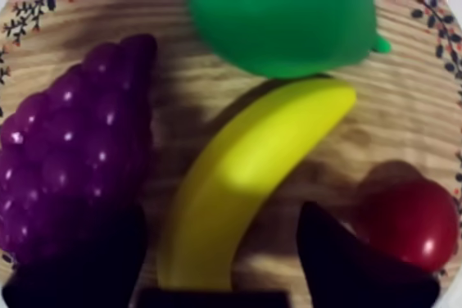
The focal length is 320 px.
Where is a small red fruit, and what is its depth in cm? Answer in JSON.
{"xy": [409, 222], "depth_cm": 11.7}
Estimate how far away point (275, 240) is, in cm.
15.5
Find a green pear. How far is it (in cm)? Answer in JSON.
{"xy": [286, 33], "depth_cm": 9.5}
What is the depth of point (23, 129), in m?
0.100
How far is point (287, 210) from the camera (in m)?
0.153
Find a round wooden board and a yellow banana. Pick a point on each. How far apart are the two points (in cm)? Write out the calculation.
Round wooden board: at (413, 106), depth ≈ 14.1 cm
Yellow banana: at (253, 180), depth ≈ 11.4 cm
Difference in the image plane ≈ 9.0 cm
Depth difference = 14.1 − 11.4 = 2.7 cm
Distance = √(difference in the image plane² + depth difference²) = √(9.0² + 2.7²) = 9.4 cm
